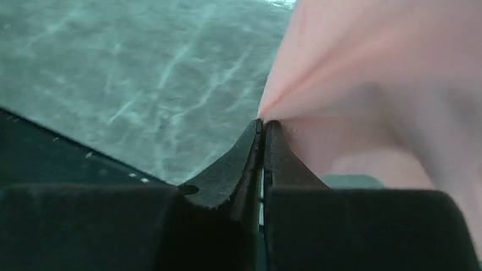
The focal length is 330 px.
Aligning the TCP with the pink cloth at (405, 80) requires a shift to the right.
Depth-wise, along the approach, the pink cloth lies in front of the fingers by 2 centimetres.
